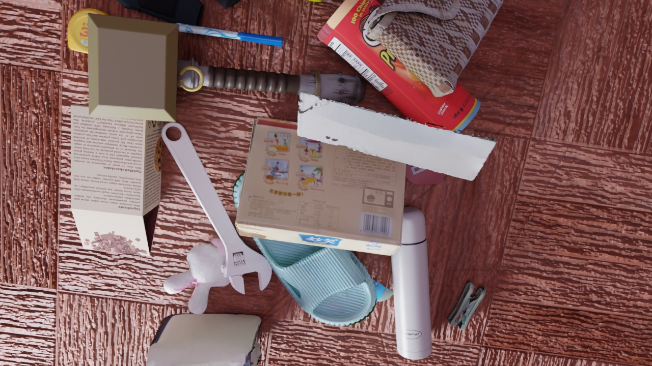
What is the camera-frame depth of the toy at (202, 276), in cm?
68.7
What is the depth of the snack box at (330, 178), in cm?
61.7
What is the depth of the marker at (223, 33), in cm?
61.6
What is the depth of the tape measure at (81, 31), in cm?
62.1
